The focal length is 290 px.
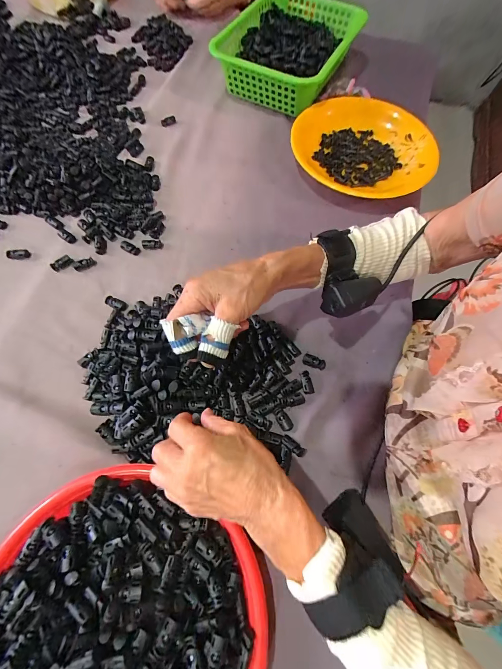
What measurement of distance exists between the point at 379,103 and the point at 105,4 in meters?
0.676

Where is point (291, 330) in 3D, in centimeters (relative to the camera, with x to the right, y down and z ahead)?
(5.6, -0.7, 38.8)

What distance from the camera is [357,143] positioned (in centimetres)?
51.6

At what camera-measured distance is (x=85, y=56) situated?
0.555 meters

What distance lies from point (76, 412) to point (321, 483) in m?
0.289

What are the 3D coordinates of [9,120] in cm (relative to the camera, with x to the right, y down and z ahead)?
(-43.2, -38.4, 51.4)

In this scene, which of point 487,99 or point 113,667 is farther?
point 487,99

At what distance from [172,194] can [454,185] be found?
1729mm

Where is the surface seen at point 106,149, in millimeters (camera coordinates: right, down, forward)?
(-252, -322, 497)

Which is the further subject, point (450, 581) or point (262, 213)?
point (262, 213)

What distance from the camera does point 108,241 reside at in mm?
435

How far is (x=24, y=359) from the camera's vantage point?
0.368 metres

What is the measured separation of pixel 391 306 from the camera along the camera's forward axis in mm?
394

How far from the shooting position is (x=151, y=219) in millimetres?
438

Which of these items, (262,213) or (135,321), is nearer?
(135,321)

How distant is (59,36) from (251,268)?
2.324 ft

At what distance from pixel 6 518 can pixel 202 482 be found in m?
0.245

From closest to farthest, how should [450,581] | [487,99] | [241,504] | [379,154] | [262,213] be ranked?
1. [241,504]
2. [450,581]
3. [262,213]
4. [379,154]
5. [487,99]

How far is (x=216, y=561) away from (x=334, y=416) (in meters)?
0.185

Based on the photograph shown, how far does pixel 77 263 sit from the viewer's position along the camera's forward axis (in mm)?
415

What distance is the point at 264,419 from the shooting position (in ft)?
1.117

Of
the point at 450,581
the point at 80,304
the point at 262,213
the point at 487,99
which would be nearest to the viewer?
the point at 450,581

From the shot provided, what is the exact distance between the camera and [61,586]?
27.0 cm
